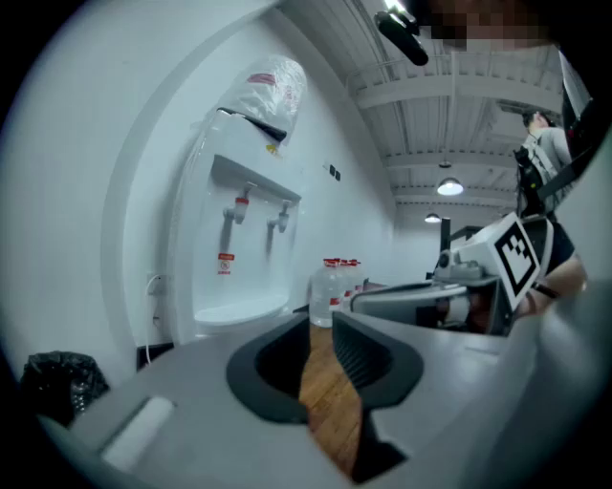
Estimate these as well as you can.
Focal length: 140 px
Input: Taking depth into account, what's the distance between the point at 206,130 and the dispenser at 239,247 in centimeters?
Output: 23
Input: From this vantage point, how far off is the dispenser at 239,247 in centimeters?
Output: 28
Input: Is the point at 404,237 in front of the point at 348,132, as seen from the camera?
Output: no
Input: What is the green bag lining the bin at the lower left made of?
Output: The bag is black, and looks like plastic.
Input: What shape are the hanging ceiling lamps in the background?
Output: They are dome-shaped.
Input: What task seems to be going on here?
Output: Unclear; perhaps handling bottles near a water dispenser.
